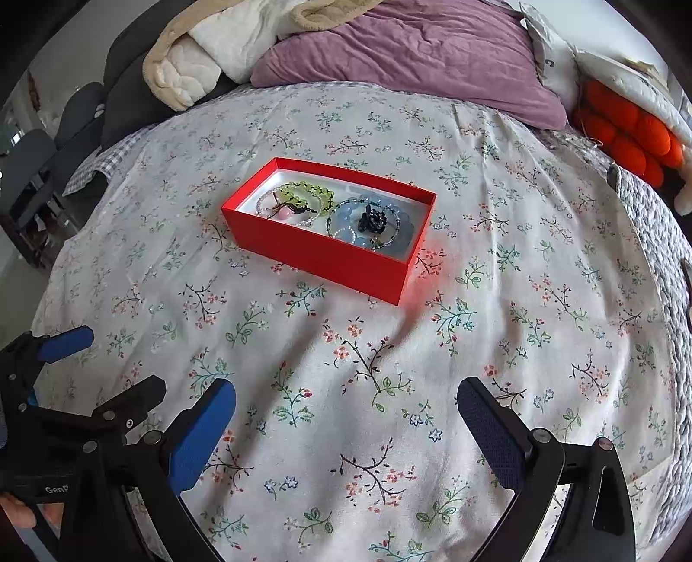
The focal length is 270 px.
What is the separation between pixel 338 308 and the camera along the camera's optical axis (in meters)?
0.22

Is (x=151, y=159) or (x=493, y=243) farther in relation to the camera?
(x=151, y=159)

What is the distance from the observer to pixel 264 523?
129 millimetres

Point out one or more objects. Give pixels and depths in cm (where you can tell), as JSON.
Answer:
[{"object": "purple pillow", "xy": [411, 48]}, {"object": "red open box", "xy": [320, 255], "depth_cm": 21.1}, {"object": "green bead bracelet", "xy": [307, 195]}, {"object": "blue bead bracelet", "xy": [345, 215]}, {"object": "cream quilt", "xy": [195, 65]}, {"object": "orange cushion", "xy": [624, 141]}]

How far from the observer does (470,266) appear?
23.4 cm

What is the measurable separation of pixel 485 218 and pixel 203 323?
0.32 metres

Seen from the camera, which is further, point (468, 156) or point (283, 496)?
point (468, 156)

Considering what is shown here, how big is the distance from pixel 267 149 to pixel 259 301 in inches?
10.49

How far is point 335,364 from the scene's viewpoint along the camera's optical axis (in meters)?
0.20

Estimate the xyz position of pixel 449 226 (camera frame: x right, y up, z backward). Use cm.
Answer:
(11.0, 8.4, -26.4)

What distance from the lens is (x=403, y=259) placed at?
7.77 inches

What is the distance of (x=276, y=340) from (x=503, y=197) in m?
0.31

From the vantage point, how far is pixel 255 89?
51.0 centimetres

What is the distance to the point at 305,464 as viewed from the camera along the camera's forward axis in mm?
156

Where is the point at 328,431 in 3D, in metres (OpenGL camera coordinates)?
(-0.013, -0.088, -0.169)

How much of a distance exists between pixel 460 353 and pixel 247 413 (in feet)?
0.56

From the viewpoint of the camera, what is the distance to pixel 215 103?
45.7cm

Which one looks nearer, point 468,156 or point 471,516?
point 471,516
